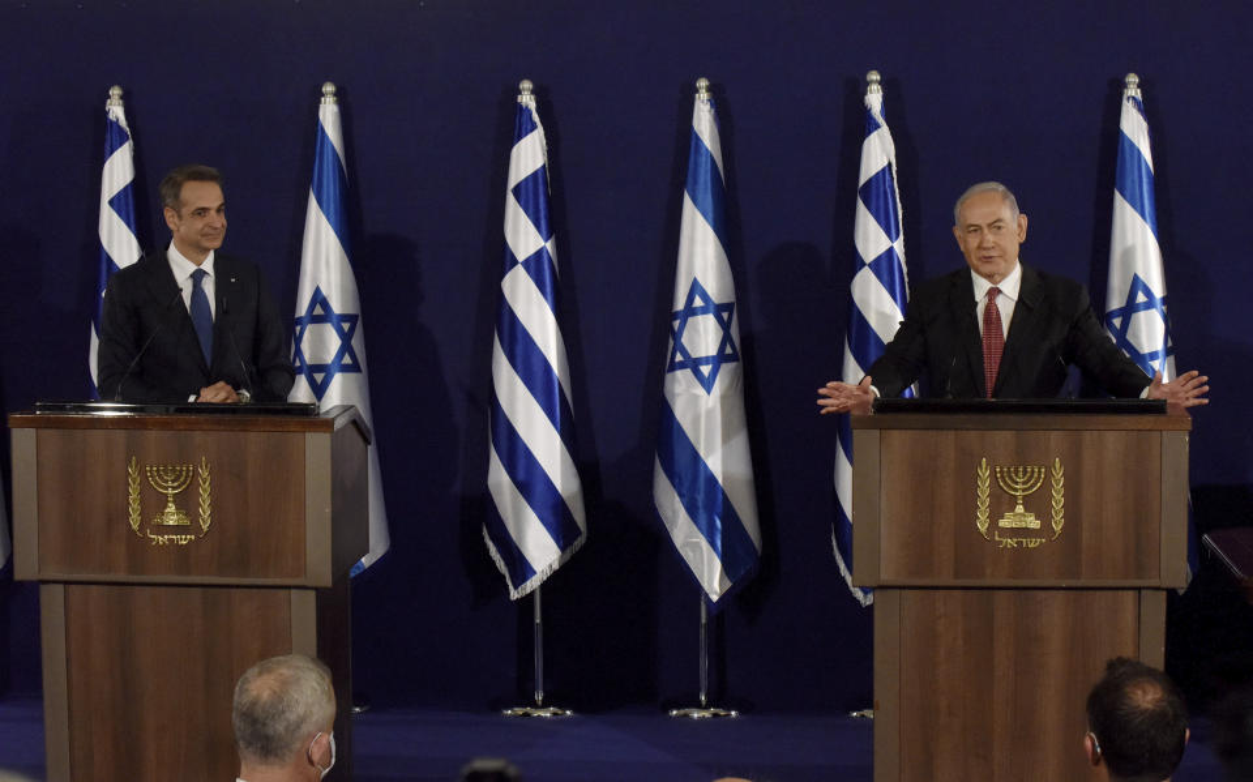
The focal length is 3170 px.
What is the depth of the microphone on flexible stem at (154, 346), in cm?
901.2
